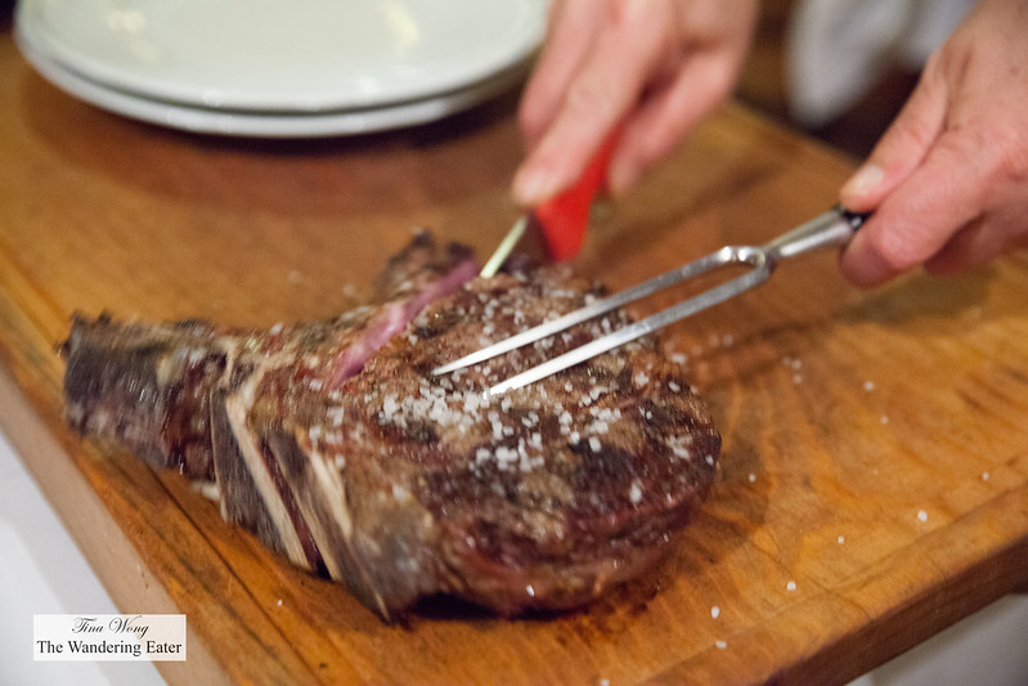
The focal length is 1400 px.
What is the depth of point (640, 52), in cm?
70.5
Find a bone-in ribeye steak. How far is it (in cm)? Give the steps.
Position in the image: (418, 435)
Edge pixels: (68, 384), (712, 476)
Size in the image = sqrt((712 - 68)^2 + (476 - 384)^2) = 651 px
True size: about 25.0 cm
Distance = focal length * true size / size in the image = 1400 * 25.0 / 651 = 53.8 cm
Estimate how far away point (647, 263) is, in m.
0.719
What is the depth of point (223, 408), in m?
0.544
